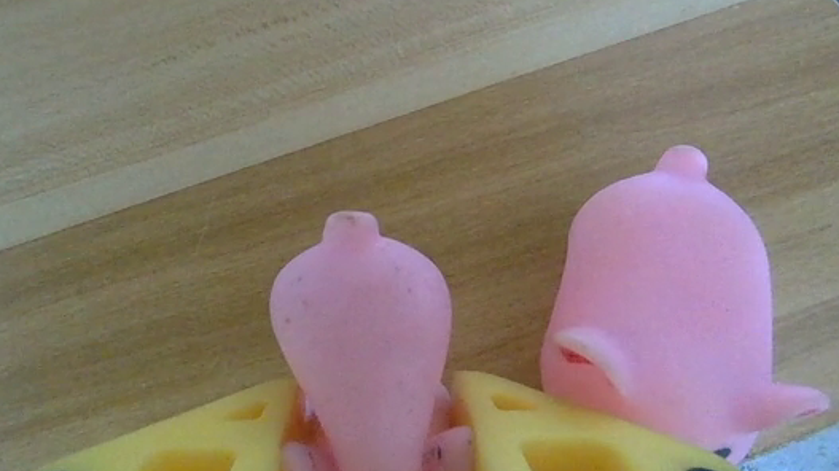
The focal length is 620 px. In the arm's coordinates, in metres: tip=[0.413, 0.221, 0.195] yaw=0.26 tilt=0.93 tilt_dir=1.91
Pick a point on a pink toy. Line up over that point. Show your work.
Pink toy: pixel (366, 334)
Going straight down, the gripper lands at: (378, 402)
Offset right in the image: about 0.001 m
Offset up in the image: about 0.006 m
Image right, in the arm's axes = (cos(yaw), sin(yaw)) = (cos(0.26), sin(0.26)) = (0.966, 0.257)
Image up, in the arm's axes = (-sin(yaw), cos(yaw)) = (-0.257, 0.966)
Move = offset right * image right + offset up * image up = 0.001 * (0.966, 0.257) + 0.006 * (-0.257, 0.966) = (-0.001, 0.006) m
Goal = tip + move = (0.413, 0.221) + (-0.001, 0.006) = (0.412, 0.227) m
Distance to move = sqrt((-0.001)^2 + 0.006^2) = 0.006 m
Lined up before moving (within 0.02 m)? 0.006 < 0.02, so yes
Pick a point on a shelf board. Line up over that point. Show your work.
Shelf board: pixel (258, 24)
Going straight down, the gripper lands at: (378, 402)
Offset right in the image: about -0.027 m
Offset up in the image: about 0.084 m
Image right, in the arm's axes = (cos(yaw), sin(yaw)) = (cos(0.26), sin(0.26)) = (0.966, 0.257)
Image up, in the arm's axes = (-sin(yaw), cos(yaw)) = (-0.257, 0.966)
Move = offset right * image right + offset up * image up = -0.027 * (0.966, 0.257) + 0.084 * (-0.257, 0.966) = (-0.048, 0.074) m
Goal = tip + move = (0.413, 0.221) + (-0.048, 0.074) = (0.365, 0.295) m
Distance to move = sqrt((-0.048)^2 + 0.074^2) = 0.088 m
Lined up before moving (within 0.02 m)? 0.088 >= 0.02, so no
